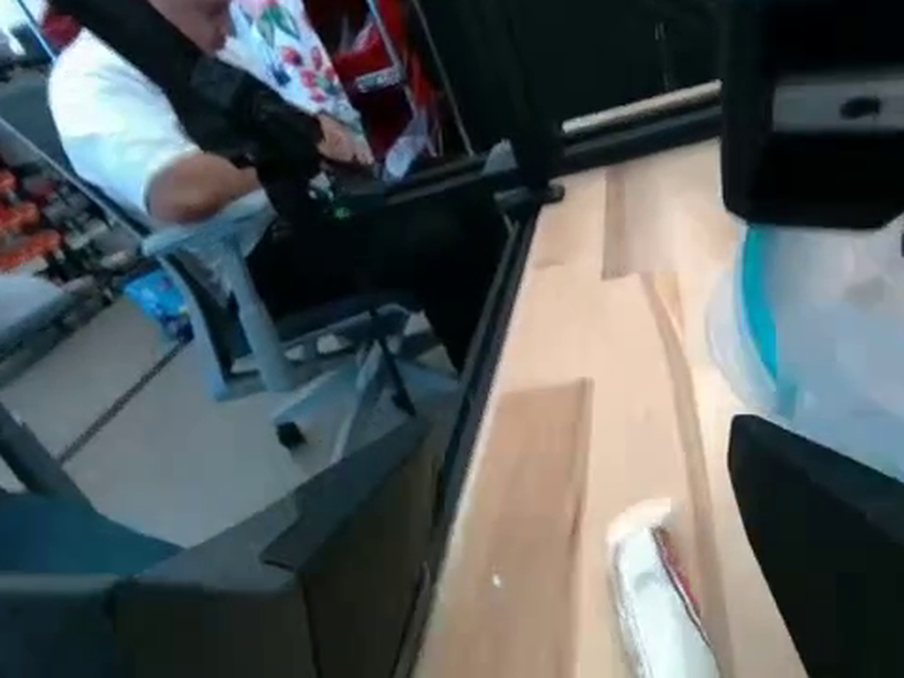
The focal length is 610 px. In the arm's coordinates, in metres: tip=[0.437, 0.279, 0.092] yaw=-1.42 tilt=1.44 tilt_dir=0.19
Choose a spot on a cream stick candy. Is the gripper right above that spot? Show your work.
Cream stick candy: at (648, 584)
Where the gripper would land: below the image
Offset right in the image: about 0.000 m
Offset up in the image: about 0.028 m
Image right, in the arm's axes = (cos(yaw), sin(yaw)) = (cos(-1.42), sin(-1.42)) = (0.150, -0.989)
Image up, in the arm's axes = (-sin(yaw), cos(yaw)) = (0.989, 0.150)
Move = offset right * image right + offset up * image up = 0.000 * (0.150, -0.989) + 0.028 * (0.989, 0.150) = (0.028, 0.004) m
Goal = tip + move = (0.437, 0.279) + (0.028, 0.004) = (0.465, 0.283) m
Length of the move = sqrt(0.028^2 + 0.004^2) = 0.028 m
Lined up (within 0.02 m)? 0.028 >= 0.02, so no
